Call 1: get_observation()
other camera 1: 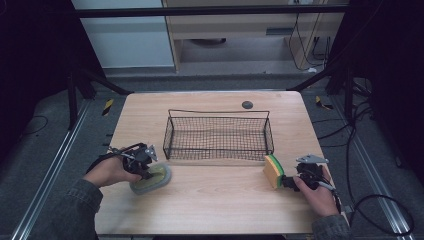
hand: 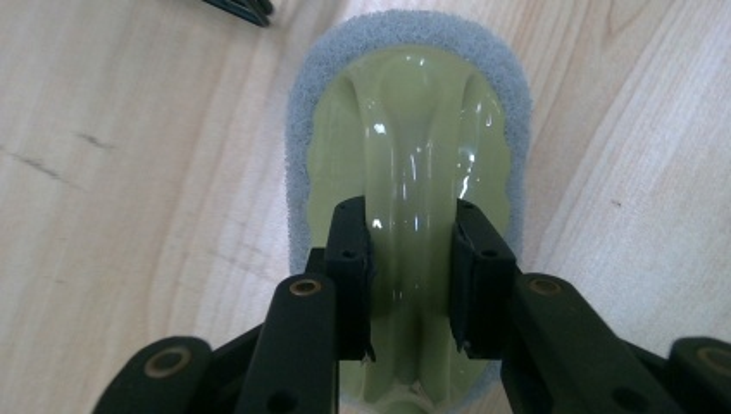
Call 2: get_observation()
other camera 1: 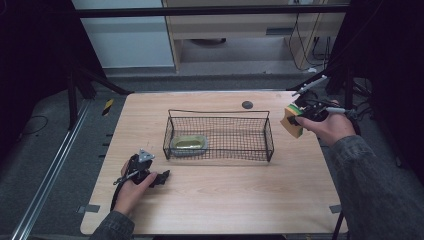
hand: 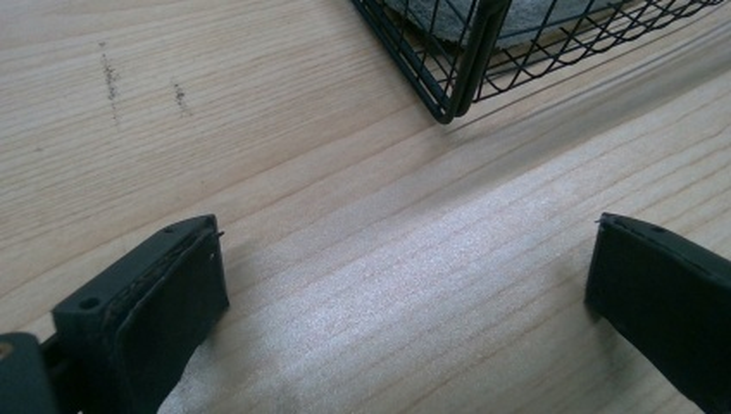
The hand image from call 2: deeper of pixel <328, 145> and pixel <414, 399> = pixel <328, 145>
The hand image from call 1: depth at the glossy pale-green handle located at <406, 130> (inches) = 3
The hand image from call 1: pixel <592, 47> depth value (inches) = 5
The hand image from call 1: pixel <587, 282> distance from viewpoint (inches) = 6
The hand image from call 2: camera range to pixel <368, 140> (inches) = 5
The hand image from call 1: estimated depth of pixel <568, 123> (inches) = 5
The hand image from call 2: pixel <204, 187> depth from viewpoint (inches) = 4
